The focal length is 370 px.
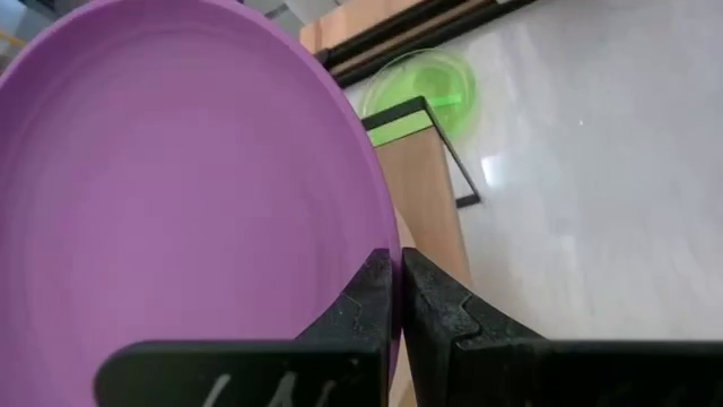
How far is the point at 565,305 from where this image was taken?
12.12 inches

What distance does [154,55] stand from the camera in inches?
5.39

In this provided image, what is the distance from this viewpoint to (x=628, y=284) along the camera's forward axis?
292 mm

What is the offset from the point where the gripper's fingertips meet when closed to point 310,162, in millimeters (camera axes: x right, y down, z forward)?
(-29, -35, 18)

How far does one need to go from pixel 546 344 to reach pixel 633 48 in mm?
430

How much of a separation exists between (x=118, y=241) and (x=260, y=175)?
72 mm

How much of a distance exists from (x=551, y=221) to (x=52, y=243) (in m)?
0.36

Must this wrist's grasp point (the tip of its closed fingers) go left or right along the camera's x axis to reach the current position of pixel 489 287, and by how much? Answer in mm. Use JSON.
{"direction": "right", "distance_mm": 108}

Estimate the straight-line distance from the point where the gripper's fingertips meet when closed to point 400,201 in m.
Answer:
0.14

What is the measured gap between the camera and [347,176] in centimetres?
12.0

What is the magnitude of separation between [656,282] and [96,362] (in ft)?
1.20

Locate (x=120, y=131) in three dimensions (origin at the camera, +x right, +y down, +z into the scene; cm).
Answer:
(-10.0, -3.1, 14.8)

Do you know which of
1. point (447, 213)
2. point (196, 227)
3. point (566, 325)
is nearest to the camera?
point (196, 227)

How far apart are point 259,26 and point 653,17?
1.350 ft

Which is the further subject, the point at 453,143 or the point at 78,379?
the point at 453,143

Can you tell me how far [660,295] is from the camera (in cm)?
27.9

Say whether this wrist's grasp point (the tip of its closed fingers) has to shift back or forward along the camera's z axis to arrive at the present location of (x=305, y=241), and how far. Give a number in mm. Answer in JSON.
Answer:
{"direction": "forward", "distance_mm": 23}

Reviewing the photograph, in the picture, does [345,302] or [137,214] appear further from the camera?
[137,214]

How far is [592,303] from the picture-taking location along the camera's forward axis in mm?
299

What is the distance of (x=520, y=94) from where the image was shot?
0.39m

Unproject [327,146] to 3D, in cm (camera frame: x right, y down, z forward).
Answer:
(-1.2, -2.0, 12.2)

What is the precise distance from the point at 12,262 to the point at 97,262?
0.125ft

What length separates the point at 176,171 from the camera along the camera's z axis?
0.477 feet

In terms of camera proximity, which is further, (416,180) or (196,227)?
(416,180)

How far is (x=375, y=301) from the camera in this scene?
0.236 feet

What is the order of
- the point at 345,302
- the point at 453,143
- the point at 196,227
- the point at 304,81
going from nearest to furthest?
the point at 345,302 → the point at 304,81 → the point at 196,227 → the point at 453,143

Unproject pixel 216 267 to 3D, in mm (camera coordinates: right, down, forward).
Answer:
(-58, 24, 143)
